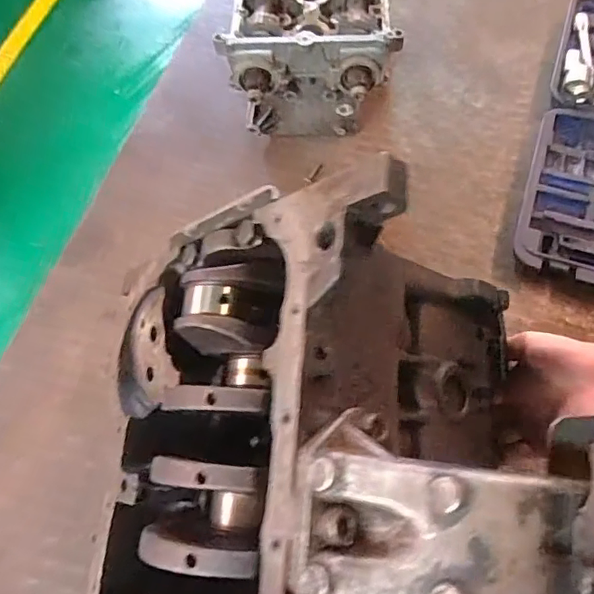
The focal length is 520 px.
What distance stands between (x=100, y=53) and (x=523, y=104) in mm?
1522

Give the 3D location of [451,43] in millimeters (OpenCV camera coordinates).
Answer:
(279, -459, 906)

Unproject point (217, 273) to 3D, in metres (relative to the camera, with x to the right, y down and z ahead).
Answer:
(-0.055, -0.017, 0.366)

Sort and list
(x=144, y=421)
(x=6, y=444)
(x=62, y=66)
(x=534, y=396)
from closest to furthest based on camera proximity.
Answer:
(x=144, y=421)
(x=534, y=396)
(x=6, y=444)
(x=62, y=66)

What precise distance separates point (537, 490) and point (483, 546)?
3.3cm

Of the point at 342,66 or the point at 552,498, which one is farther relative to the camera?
the point at 342,66

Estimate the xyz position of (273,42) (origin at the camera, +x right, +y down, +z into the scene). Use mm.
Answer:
(-30, -327, 655)

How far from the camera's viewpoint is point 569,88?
0.76 m

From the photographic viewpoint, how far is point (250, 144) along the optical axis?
2.711 ft

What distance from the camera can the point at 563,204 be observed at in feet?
2.26

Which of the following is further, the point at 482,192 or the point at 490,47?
the point at 490,47

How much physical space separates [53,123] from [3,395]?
1313 mm

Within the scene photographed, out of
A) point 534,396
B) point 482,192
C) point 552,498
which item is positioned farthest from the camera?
point 482,192

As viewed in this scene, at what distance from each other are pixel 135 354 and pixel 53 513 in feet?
0.90

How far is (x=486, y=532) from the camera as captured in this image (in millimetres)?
216

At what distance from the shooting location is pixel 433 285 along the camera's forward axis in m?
0.44

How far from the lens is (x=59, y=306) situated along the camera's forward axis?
2.361 ft

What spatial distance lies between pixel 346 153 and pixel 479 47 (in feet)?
1.12

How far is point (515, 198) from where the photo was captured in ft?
2.43

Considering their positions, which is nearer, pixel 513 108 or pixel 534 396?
pixel 534 396

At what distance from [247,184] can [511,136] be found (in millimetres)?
418

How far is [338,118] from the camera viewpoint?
0.80 m

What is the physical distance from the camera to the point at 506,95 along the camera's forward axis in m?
0.82
